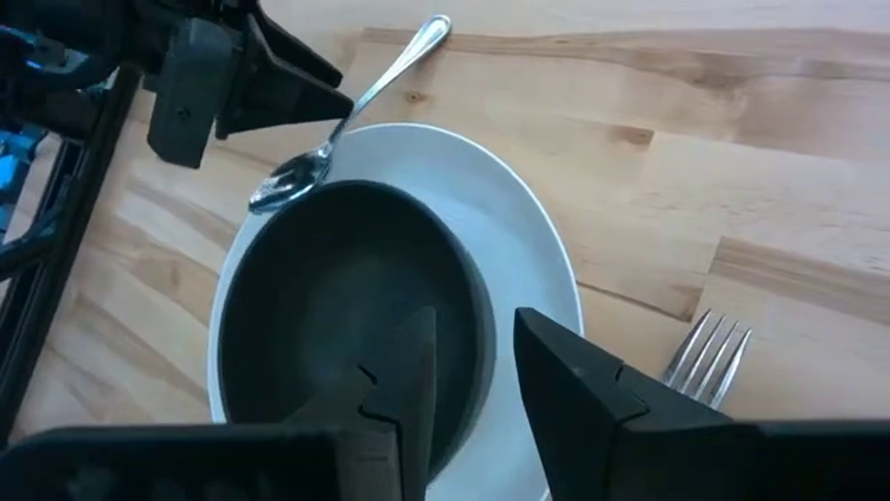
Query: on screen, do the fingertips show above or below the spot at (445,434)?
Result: In the picture, the fingertips are above the spot at (445,434).
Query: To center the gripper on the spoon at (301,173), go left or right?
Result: Looks like left.
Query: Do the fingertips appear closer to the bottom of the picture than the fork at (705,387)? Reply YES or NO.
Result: NO.
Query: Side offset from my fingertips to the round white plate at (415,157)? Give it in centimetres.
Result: It's 2.8 cm to the left.
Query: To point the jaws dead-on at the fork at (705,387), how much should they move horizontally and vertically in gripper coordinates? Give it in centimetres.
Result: It's 10.7 cm to the right and 7.2 cm down in the gripper's frame.
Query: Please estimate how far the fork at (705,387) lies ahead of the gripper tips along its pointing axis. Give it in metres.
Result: I'd say 0.071 m.
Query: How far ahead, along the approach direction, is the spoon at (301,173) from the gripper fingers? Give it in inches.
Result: The spoon at (301,173): 7.7 in.
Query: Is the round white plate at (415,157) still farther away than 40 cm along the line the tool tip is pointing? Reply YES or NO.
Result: NO
